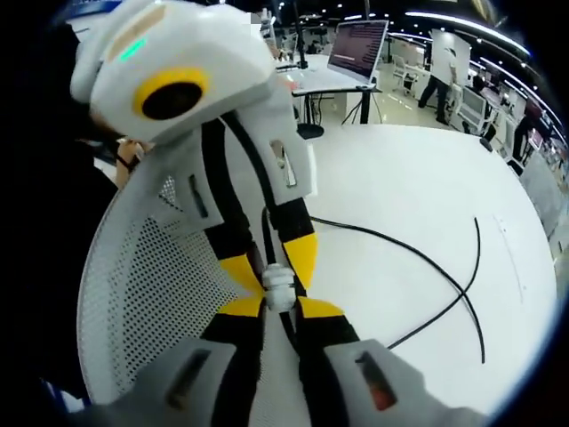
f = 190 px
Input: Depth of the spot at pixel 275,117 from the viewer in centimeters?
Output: 8.7
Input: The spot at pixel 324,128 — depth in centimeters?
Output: 53.4
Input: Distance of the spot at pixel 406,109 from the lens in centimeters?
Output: 246.6
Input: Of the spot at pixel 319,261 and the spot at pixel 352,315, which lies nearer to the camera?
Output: spot at pixel 352,315
